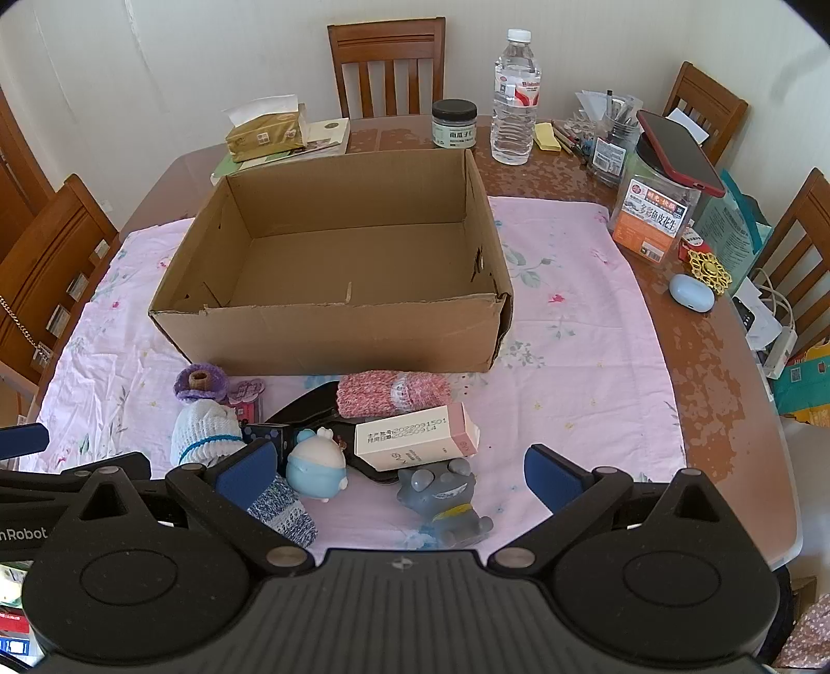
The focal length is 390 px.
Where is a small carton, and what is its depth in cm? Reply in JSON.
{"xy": [439, 434], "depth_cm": 24.3}
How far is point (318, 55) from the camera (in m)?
1.01
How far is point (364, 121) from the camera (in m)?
0.66
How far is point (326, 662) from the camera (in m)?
0.04
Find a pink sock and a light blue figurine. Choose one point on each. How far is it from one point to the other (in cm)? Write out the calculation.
Pink sock: at (376, 392), depth ≈ 27.6 cm
Light blue figurine: at (315, 471), depth ≈ 26.2 cm
Gap across the image ≈ 7.1 cm
Depth gap = 27.6 − 26.2 = 1.4 cm
Straight-line distance = √(gap across the image² + depth gap²) = √(7.1² + 1.4²) = 7.2 cm
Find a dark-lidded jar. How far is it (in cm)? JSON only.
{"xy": [454, 115], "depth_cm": 49.6}
